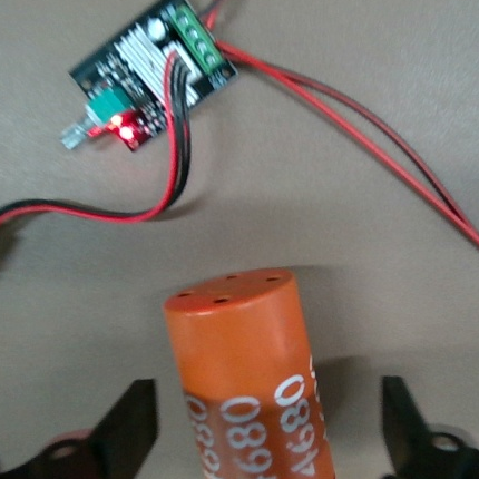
gripper has to go right for the small circuit board at (155, 68)? no
sideways and vertical correction to aim the gripper at the orange cylinder at (256, 385), in m? left 0.002, up 0.017
